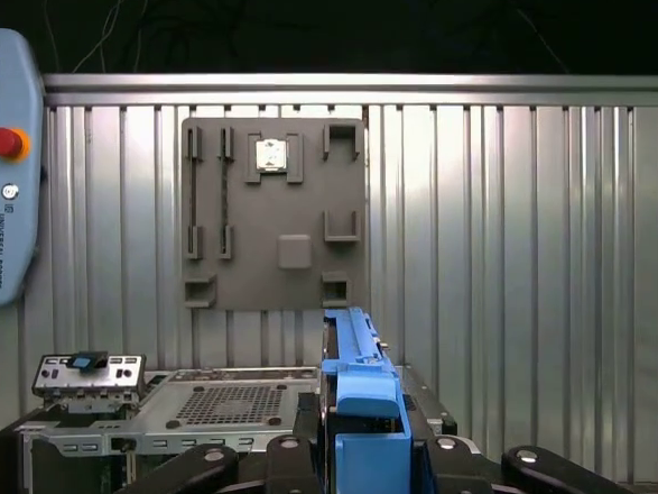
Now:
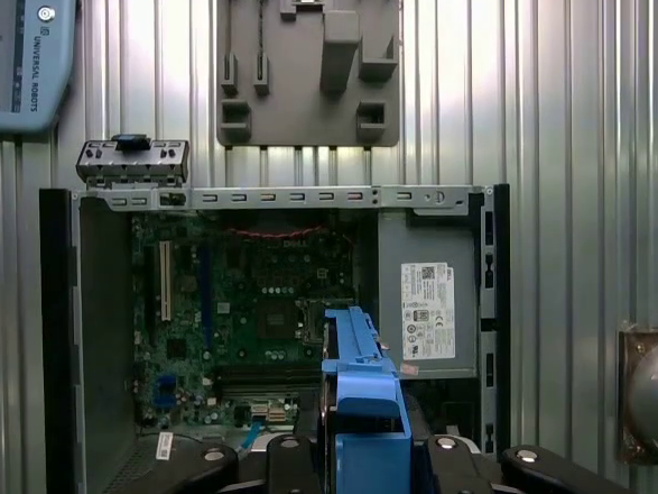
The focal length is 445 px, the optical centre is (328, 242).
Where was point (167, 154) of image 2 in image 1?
[123, 373]
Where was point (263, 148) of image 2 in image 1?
[229, 313]
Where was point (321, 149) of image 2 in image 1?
[286, 313]
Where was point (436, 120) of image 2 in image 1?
[402, 281]
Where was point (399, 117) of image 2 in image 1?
[364, 280]
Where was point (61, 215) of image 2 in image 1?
[12, 461]
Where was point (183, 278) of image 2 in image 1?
hidden
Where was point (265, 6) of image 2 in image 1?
[229, 170]
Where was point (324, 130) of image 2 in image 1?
[289, 295]
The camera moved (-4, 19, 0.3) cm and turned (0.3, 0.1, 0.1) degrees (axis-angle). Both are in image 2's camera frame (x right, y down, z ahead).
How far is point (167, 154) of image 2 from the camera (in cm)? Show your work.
Match in image 1: (123, 373)
Lens distortion: small
With the camera's turn undone = (123, 373) rotated by (-0.3, -0.1, -0.1) degrees = (122, 376)
Disparity in y = 376 − 154 = 222 px
Pixels from centre = 376 − 242 = 134 px
Depth = (focal length × move down − pixels from centre × move ahead) ÷ disparity = (445 × 19 − 134 × 0.3) ÷ 222 = (8455 − 40.2) ÷ 222 = 8414.8 ÷ 222 = 37.9 cm
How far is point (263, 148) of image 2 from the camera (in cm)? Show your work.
Match in image 1: (229, 313)
Lens distortion: small
With the camera's turn undone = (229, 313) rotated by (-0.3, -0.1, -0.1) degrees = (228, 316)
Disparity in y = 316 − 148 = 168 px
Pixels from centre = 316 − 242 = 74 px
Depth = (focal length × move down − pixels from centre × move ahead) ÷ disparity = (445 × 19 − 74 × 0.3) ÷ 168 = (8455 − 22.2) ÷ 168 = 8432.8 ÷ 168 = 50.2 cm
